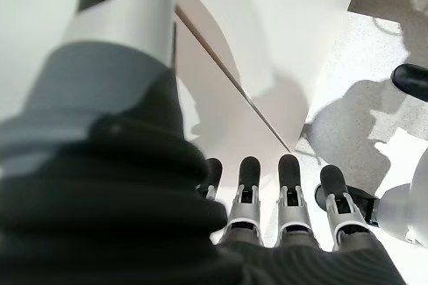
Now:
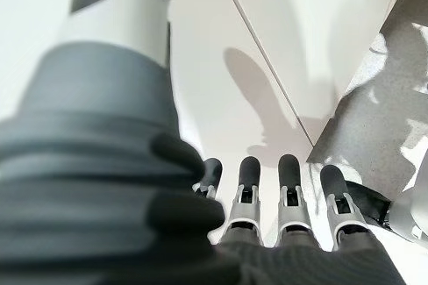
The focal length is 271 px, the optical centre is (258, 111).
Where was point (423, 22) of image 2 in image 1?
[378, 14]
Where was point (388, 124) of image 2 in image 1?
[359, 119]
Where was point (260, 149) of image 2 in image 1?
hidden
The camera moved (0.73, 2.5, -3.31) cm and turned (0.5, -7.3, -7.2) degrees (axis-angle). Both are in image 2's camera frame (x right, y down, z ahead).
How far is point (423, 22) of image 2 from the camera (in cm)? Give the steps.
In image 1: (378, 14)
Lens distortion: too large to triangulate
Estimated depth ≈ 61.0 cm
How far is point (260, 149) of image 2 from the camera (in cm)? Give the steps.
In image 1: hidden, so can't triangulate
Estimated depth ≈ 31.2 cm
